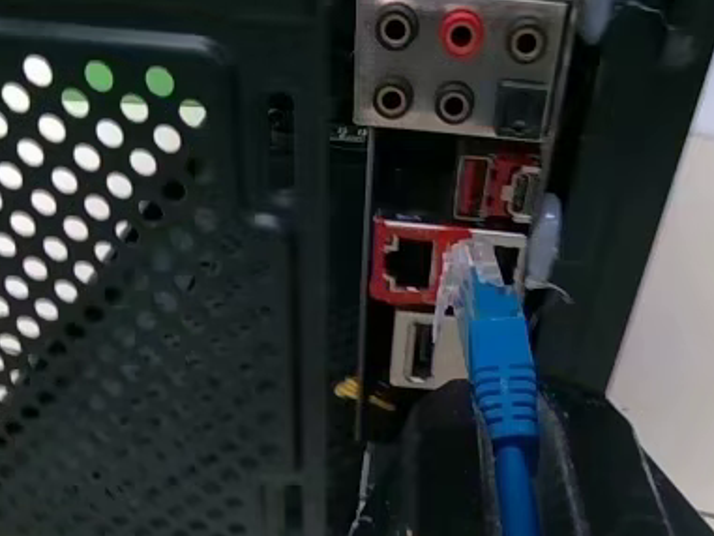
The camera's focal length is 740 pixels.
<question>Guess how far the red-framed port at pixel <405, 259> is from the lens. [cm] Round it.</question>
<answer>15 cm</answer>
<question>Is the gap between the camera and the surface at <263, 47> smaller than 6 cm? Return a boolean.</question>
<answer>false</answer>
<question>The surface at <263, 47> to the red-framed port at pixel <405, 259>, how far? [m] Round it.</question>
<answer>0.05 m</answer>
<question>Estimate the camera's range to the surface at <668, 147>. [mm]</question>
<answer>132 mm</answer>
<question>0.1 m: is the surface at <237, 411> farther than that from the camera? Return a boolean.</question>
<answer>true</answer>
